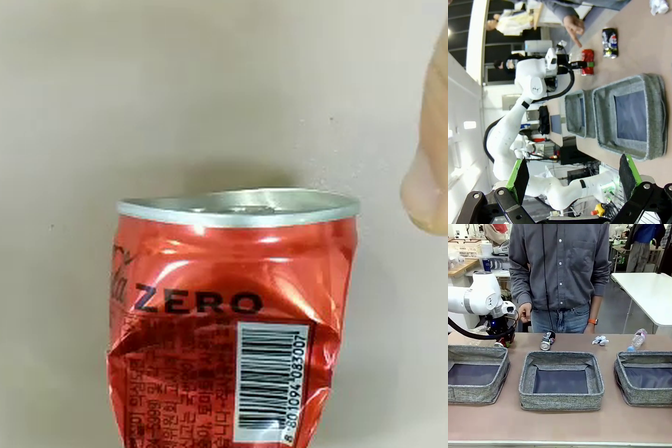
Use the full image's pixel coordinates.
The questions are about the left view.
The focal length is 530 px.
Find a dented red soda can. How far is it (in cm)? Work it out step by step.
Position in the image: (226, 367)
Opposite edges: (108, 385), (322, 411)
Size in pixels = sqrt((322 - 108)^2 + (411 - 385)^2) = 216 px
Physical size: about 4.1 cm
Depth = focal length * physical size / size in pixels = 530 * 4.1 / 216 = 10.1 cm
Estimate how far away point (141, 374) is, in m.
0.095
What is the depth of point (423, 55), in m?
0.121
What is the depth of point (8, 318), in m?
0.147
